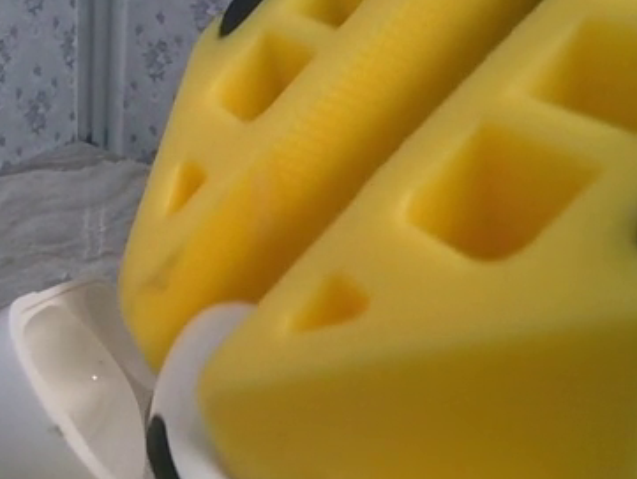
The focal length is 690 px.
Q1. For this image, is the earbud located at (189, 386) less than 1 inch away from the camera?
A1. No

Q2. Which has the larger distance to the camera, the spot at pixel (216, 106) or the spot at pixel (274, 421)? Reply in plain English.
A2. Looks like the spot at pixel (216, 106).

Q3. Is the spot at pixel (166, 174) more than 1 inch from where the picture was taken?
A3. Yes

Q4. Camera-to-spot at pixel (194, 338) range in inches? Reply in plain English.
A4. Its depth is about 2.5 inches.

Q5. The spot at pixel (23, 161): more than 20 inches from the lens or not?
A5. Yes

Q6. Work out how far the spot at pixel (23, 161) is from the earbud located at (189, 386). Give it in inches. Reply in plain English.
A6. My estimate is 28.7 inches.

